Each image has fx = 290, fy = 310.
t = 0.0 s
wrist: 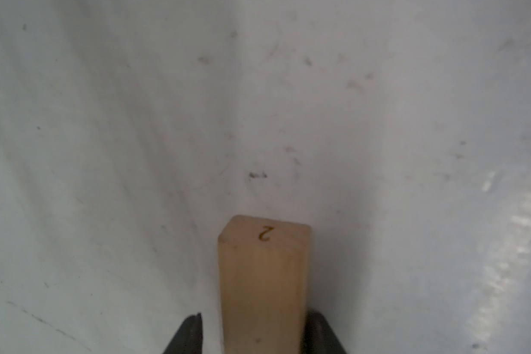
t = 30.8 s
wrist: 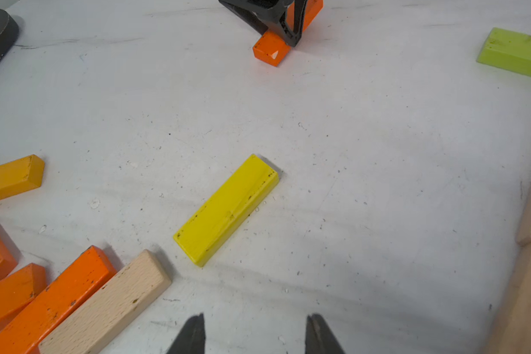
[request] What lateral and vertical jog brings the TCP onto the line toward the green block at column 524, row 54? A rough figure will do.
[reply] Right 0.23m, then up 0.06m
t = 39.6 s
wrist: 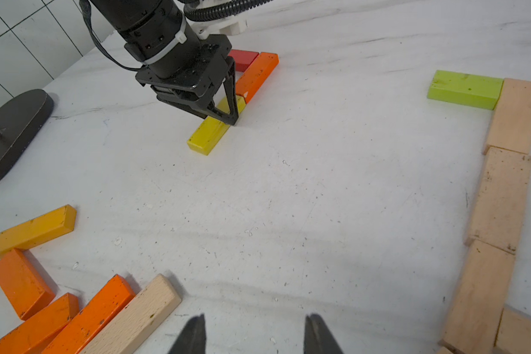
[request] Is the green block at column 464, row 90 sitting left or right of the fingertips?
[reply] Right
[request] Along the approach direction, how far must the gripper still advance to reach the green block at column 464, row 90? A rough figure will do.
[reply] About 0.24m
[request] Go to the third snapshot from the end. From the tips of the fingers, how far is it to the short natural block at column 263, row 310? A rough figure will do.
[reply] About 0.02m
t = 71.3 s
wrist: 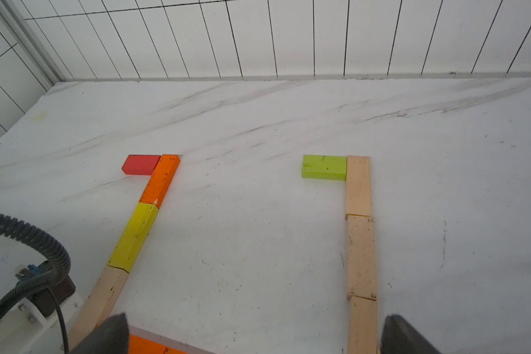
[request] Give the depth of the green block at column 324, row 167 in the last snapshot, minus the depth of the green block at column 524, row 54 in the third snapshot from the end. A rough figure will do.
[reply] 0.15m
